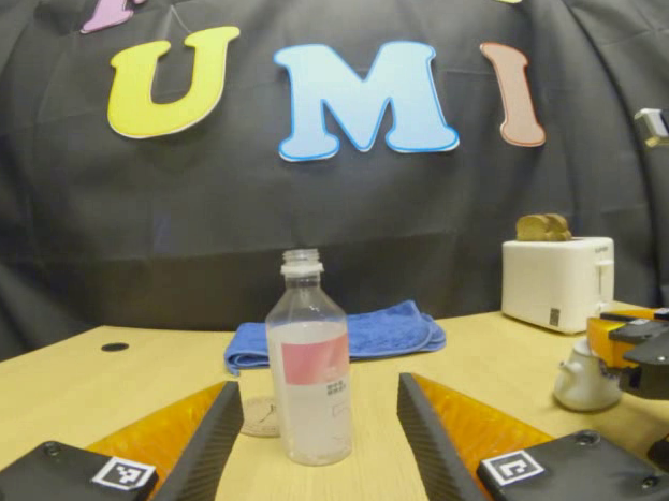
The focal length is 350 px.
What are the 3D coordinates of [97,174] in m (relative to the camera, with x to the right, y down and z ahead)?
(-0.564, -0.201, 0.658)

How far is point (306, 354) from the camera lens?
23.8 centimetres

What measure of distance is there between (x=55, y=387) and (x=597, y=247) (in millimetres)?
893

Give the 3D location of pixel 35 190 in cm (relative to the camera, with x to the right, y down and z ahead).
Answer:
(-78.9, -17.0, 64.2)

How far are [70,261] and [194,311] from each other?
0.363 metres

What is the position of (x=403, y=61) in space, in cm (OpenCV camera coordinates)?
(17.2, -50.3, 68.7)

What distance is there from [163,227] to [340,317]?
570 millimetres

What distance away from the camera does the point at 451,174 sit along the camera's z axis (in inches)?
27.33

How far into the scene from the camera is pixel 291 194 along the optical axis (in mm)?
685

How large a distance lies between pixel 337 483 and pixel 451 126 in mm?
755

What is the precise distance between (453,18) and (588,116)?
0.494 meters

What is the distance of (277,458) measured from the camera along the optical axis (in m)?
0.263

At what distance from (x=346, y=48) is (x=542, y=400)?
0.853 meters

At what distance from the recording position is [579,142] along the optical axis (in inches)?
27.92

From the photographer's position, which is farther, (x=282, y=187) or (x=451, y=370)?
(x=282, y=187)

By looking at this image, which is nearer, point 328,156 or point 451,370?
point 451,370

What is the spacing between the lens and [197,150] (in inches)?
26.47

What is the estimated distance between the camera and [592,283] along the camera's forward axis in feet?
1.470

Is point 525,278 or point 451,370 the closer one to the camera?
point 451,370

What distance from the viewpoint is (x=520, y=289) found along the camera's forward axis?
0.608 m

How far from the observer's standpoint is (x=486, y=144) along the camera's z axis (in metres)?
0.697
